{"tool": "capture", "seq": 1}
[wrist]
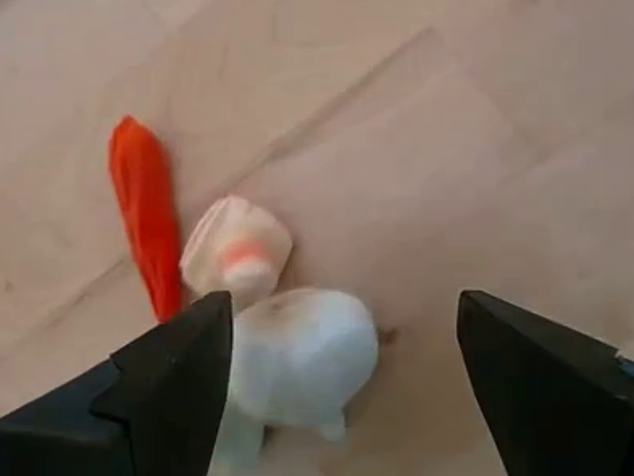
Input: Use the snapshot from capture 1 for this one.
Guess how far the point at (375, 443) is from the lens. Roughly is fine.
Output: about 13 cm
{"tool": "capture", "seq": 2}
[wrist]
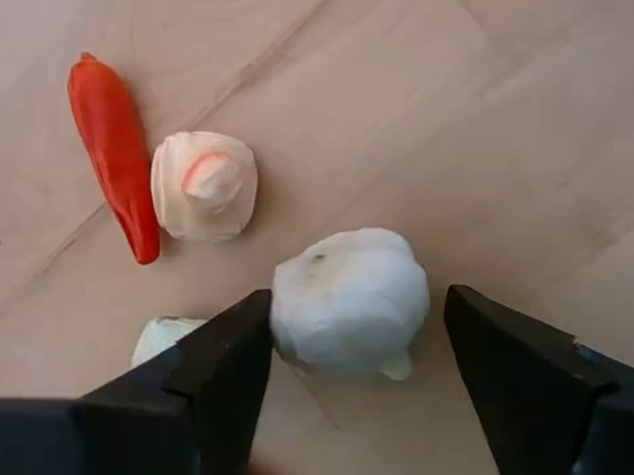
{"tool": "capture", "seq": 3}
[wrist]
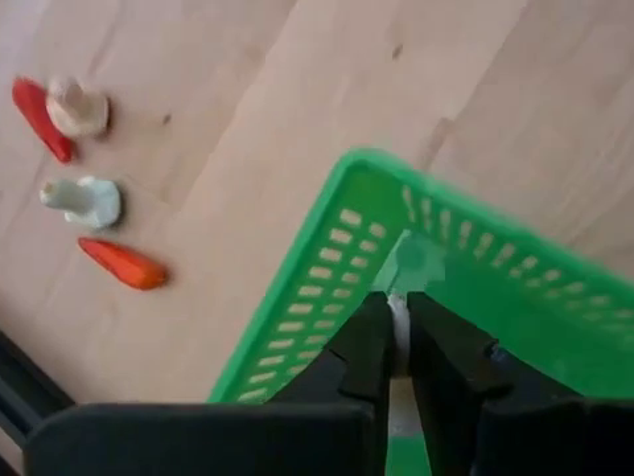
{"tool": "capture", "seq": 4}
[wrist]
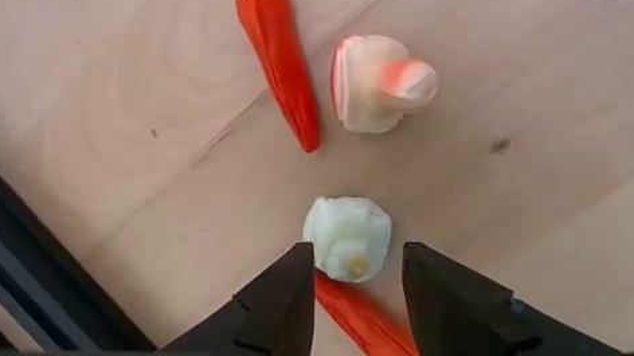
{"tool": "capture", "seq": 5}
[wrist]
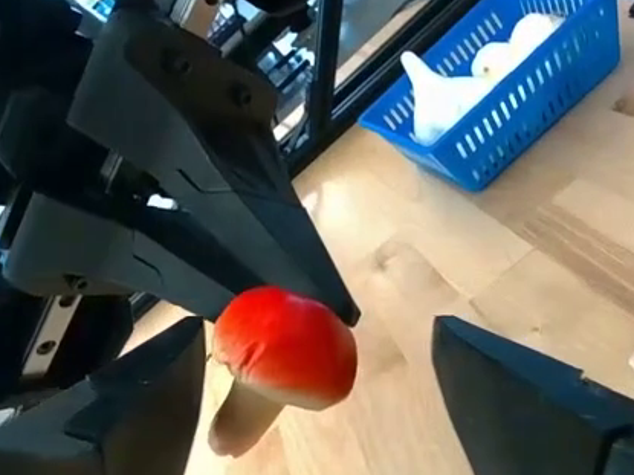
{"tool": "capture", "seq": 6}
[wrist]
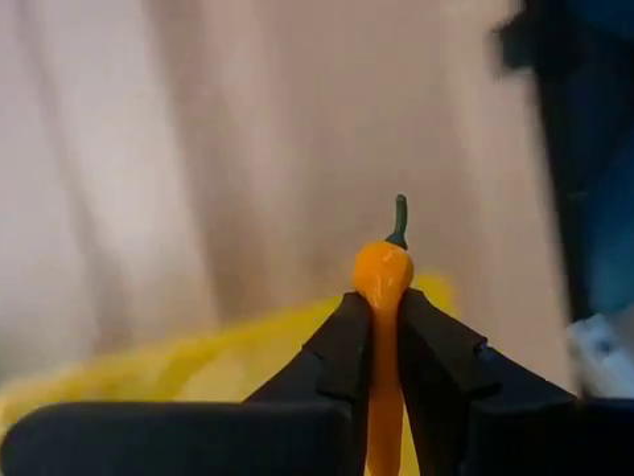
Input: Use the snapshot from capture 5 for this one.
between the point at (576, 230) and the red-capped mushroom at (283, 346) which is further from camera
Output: the point at (576, 230)
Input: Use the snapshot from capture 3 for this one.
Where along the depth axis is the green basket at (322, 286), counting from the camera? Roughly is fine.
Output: about 15 cm
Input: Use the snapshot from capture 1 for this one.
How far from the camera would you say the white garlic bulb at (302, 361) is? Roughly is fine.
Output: about 12 cm
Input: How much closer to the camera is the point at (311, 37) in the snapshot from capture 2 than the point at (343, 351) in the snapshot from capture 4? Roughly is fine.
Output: 5 cm
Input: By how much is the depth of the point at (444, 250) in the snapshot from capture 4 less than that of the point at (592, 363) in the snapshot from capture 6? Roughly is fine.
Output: 8 cm
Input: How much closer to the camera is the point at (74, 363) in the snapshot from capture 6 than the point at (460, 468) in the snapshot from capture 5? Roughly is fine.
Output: 4 cm
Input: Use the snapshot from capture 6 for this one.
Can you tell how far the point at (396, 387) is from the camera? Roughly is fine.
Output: about 9 cm
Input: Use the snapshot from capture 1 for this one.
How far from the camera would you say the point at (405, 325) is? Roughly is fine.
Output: about 13 cm
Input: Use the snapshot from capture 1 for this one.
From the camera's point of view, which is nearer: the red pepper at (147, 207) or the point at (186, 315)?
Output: the point at (186, 315)
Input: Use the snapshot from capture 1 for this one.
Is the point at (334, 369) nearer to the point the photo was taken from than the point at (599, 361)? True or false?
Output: false
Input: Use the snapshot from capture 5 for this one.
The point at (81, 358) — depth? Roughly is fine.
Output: about 17 cm
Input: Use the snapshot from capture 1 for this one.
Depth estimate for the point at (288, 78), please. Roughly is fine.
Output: about 14 cm
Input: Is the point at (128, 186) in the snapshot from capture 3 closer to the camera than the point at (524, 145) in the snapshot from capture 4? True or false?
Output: false
